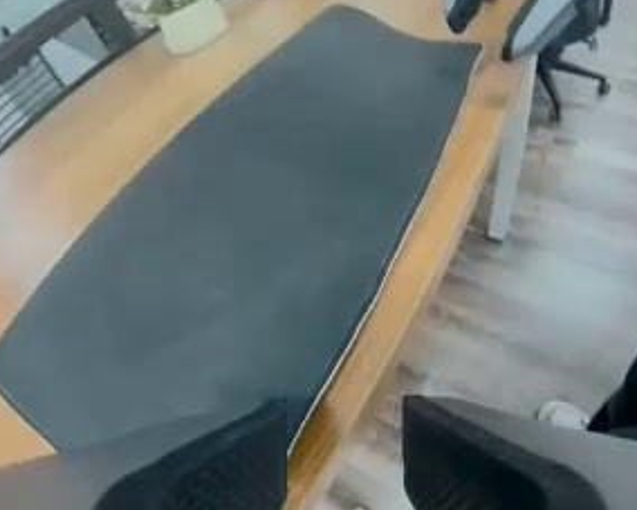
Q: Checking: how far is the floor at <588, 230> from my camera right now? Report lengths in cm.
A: 99.0
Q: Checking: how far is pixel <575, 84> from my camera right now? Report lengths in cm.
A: 139.6
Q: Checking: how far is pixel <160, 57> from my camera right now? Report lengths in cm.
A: 64.6
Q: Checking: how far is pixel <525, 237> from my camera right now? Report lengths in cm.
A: 106.3
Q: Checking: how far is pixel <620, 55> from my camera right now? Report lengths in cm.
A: 142.7
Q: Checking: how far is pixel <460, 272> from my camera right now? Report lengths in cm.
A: 107.5
